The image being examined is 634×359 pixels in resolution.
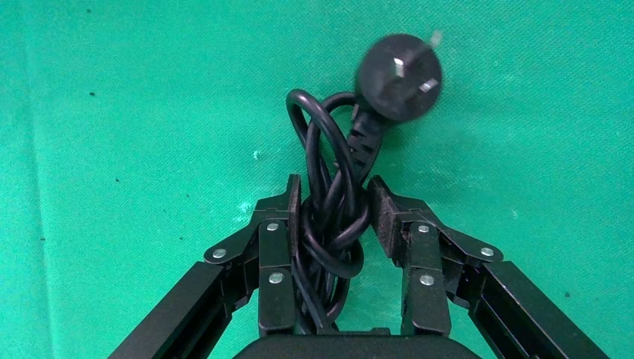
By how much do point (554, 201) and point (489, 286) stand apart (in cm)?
9.0

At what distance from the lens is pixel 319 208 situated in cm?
15.3

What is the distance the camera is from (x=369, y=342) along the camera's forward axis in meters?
0.071

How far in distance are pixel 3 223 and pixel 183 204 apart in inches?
6.11

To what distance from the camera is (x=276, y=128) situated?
0.190 metres

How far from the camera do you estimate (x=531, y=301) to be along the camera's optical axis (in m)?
0.090

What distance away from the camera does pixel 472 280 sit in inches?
4.35

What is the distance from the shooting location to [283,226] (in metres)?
0.123

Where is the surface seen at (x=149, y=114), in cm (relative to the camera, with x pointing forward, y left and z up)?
(20.3, 10.6, 4.3)

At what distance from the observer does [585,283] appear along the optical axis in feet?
0.543

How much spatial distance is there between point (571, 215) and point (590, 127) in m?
0.043

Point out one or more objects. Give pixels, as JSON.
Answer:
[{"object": "power cord", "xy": [336, 203]}]

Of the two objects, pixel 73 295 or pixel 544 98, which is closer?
pixel 544 98

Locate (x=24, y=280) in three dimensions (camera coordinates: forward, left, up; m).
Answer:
(0.254, 0.231, -0.076)

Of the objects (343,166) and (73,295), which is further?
(73,295)

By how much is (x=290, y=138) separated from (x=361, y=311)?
11.0cm

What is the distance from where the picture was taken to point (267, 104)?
0.188 metres
